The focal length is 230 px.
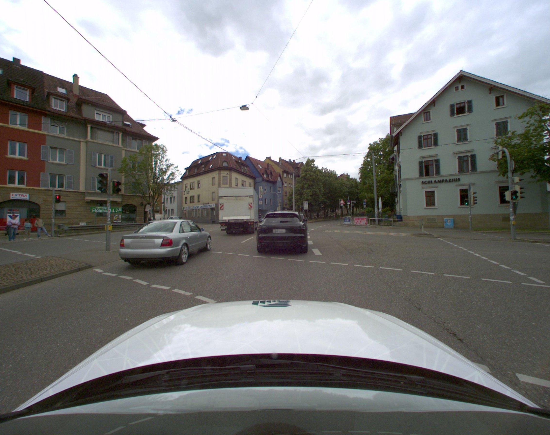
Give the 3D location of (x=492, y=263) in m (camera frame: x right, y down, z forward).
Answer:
(6.41, 1.35, 7.17)

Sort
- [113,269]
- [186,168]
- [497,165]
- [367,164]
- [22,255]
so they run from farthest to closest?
[186,168] → [367,164] → [497,165] → [22,255] → [113,269]

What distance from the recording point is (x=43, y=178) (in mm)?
26547

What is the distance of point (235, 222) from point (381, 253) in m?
10.4

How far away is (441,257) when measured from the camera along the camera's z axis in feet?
26.5

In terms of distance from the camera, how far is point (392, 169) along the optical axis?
170 feet

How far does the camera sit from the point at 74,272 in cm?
601

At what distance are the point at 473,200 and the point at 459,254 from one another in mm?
17867

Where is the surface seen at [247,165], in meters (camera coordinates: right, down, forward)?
(-6.74, -12.17, 55.08)

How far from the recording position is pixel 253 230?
60.3 feet

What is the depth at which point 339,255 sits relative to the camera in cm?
842

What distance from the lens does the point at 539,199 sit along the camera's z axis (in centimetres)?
2287

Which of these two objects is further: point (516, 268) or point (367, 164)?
point (367, 164)

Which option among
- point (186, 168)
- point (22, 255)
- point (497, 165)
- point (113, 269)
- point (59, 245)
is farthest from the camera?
point (186, 168)

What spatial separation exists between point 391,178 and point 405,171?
19331mm

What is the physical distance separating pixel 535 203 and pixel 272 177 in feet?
161

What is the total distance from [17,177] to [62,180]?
385 cm

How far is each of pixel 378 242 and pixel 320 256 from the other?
5508 millimetres

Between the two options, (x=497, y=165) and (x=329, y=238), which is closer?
(x=329, y=238)

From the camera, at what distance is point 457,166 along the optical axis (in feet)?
84.9

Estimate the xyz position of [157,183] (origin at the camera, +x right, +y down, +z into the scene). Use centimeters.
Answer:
(-1477, -422, 2875)

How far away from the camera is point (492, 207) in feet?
80.3

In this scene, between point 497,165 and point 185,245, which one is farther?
point 497,165
